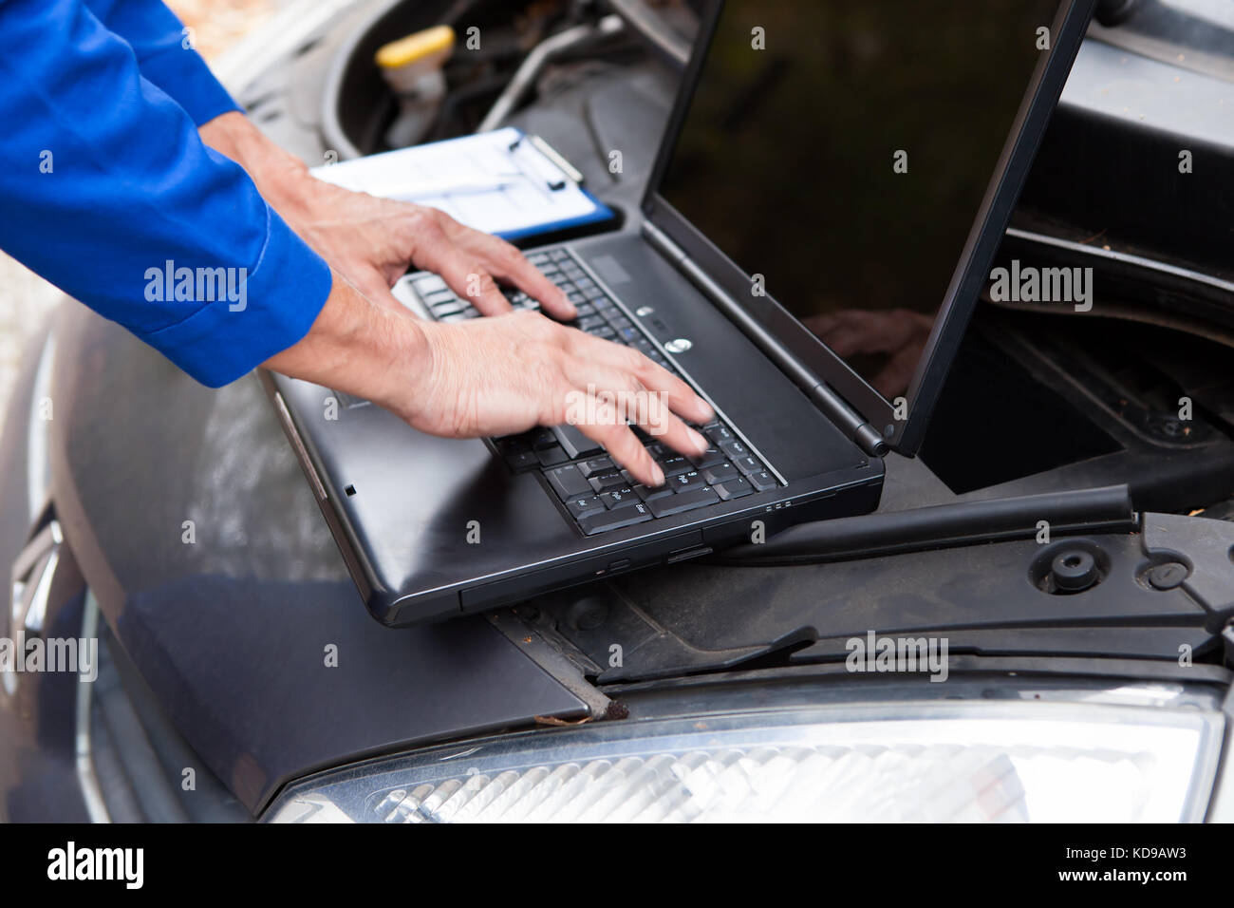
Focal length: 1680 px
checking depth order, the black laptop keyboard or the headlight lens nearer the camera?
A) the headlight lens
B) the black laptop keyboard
A) the headlight lens
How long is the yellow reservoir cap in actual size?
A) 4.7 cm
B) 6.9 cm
B) 6.9 cm
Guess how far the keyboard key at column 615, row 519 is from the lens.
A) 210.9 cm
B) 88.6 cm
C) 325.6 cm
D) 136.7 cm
B) 88.6 cm
